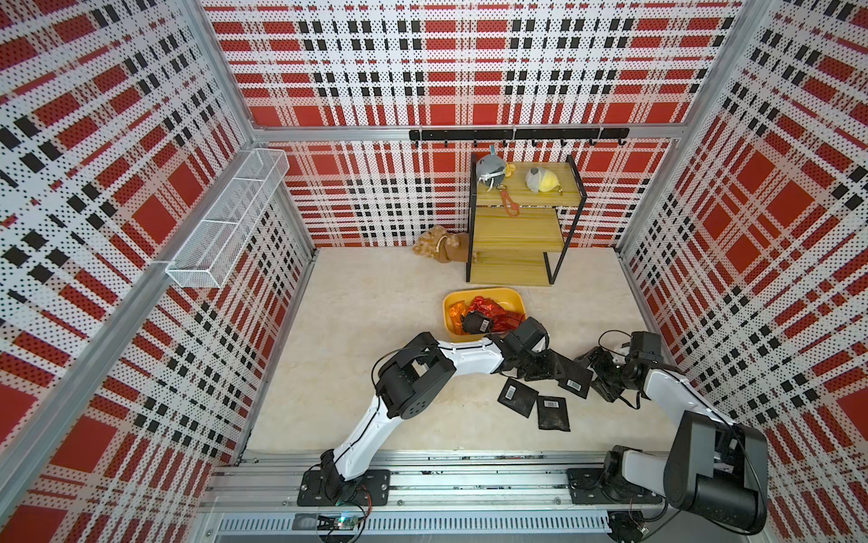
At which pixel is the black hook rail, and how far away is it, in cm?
(417, 134), 89.8 cm
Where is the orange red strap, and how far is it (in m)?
(513, 209), 0.861 m
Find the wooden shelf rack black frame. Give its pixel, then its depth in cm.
(521, 214), 84.7 cm
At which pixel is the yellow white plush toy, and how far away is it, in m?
(538, 179), 0.866 m
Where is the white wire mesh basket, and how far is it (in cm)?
(207, 259), 69.7 cm
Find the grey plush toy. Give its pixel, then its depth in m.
(491, 169), 0.867 m
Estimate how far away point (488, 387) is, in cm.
90.9
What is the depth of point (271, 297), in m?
1.05
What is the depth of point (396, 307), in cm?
108.0
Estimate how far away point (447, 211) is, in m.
1.18
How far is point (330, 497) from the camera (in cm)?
66.9
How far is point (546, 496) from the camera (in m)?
0.74
